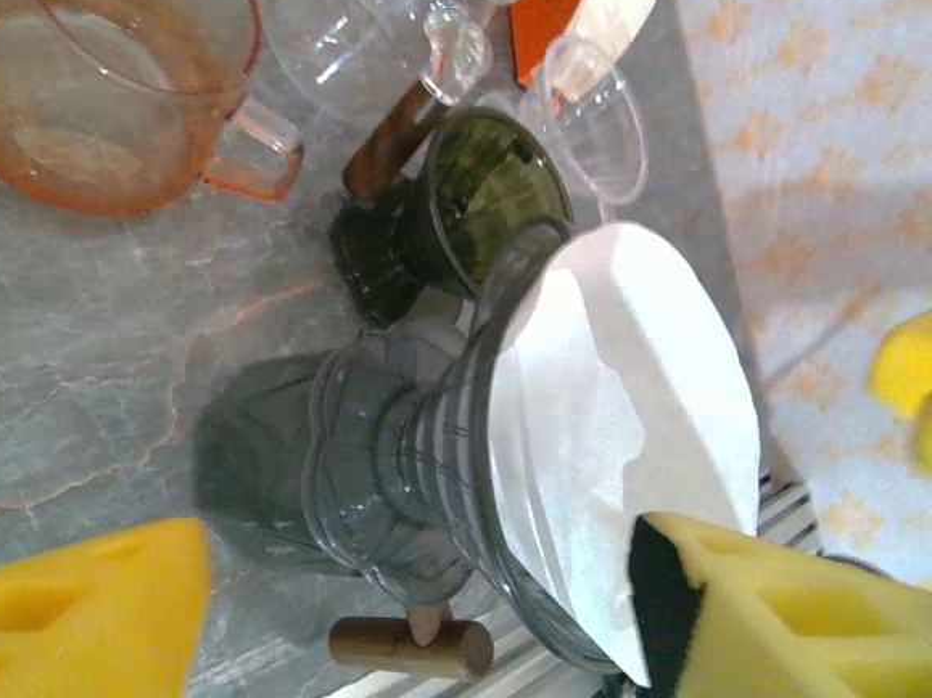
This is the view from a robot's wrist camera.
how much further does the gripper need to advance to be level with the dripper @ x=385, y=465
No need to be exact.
Roughly 0.09 m ahead of the tips.
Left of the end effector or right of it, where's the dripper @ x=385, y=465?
Hmm, left.
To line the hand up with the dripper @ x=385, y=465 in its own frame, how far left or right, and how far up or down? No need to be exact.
It's 0.01 m to the left and 0.06 m down in the gripper's frame.
